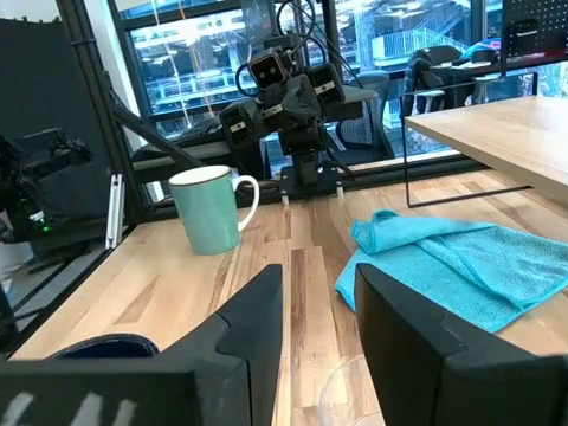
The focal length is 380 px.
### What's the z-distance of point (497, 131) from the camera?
Approximately 41 centimetres

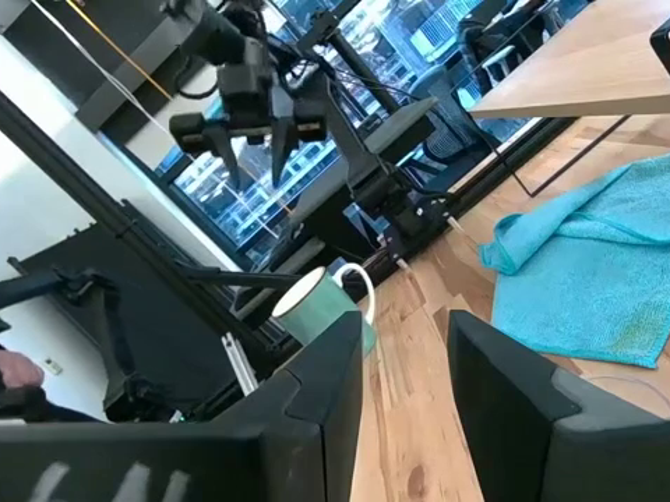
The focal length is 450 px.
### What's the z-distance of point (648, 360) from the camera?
Approximately 28 centimetres

